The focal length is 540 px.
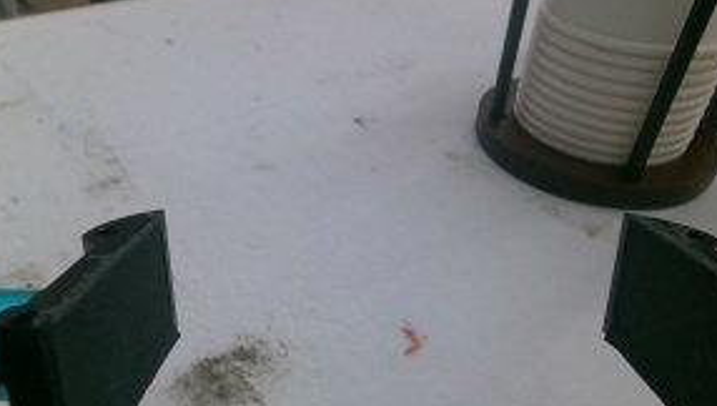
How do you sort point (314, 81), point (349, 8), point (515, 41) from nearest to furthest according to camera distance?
point (515, 41) → point (314, 81) → point (349, 8)

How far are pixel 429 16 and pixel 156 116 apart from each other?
23.2 cm

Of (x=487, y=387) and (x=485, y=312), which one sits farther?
(x=485, y=312)

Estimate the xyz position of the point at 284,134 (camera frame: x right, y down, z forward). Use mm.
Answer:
(-35, -32, 259)

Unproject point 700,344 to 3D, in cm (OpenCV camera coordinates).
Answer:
(5.1, 2.1, 8.1)

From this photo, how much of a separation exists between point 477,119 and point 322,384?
16.6 centimetres

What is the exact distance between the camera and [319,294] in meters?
0.17

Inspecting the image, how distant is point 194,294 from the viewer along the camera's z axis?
170 mm

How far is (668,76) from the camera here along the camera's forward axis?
0.635 ft

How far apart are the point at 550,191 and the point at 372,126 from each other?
3.54 inches

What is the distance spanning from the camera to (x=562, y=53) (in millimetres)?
215

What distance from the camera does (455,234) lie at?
0.20 metres

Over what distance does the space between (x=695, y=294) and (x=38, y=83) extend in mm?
313

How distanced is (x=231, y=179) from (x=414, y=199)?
7.6 centimetres

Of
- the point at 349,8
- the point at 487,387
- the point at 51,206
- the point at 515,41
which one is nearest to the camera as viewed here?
the point at 487,387

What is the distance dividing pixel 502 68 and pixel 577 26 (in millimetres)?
41

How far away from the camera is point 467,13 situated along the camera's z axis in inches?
16.59

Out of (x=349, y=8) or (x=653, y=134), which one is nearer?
(x=653, y=134)

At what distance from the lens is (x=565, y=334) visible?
0.550 feet

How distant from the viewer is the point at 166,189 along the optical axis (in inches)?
8.54

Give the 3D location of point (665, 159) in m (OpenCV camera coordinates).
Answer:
(0.126, -0.018, 0.227)

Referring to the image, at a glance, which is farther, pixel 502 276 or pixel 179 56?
pixel 179 56

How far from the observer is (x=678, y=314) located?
87 millimetres
